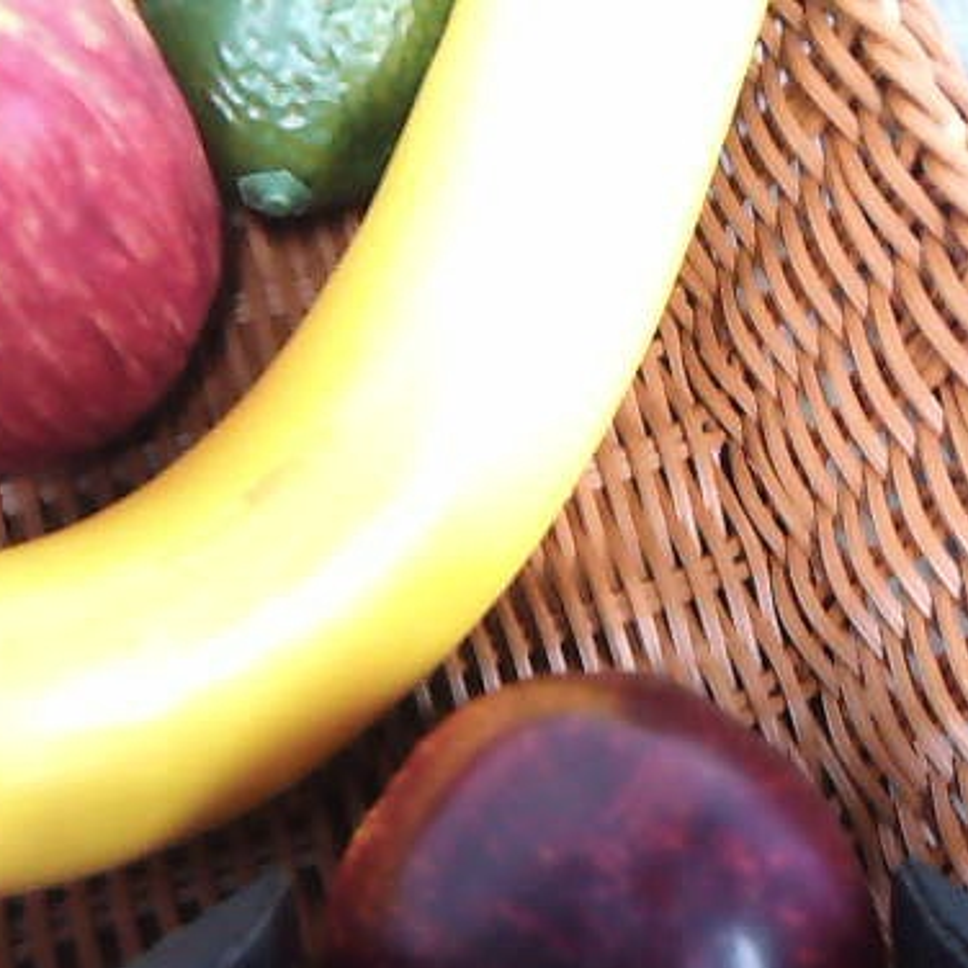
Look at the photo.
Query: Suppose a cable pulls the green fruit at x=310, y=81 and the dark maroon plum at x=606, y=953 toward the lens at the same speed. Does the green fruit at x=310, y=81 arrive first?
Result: no
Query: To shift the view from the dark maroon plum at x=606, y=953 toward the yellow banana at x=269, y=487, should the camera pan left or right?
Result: left
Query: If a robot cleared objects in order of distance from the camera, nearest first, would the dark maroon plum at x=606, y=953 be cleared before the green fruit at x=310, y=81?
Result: yes
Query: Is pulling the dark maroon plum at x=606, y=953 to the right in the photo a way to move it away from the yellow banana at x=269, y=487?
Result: yes
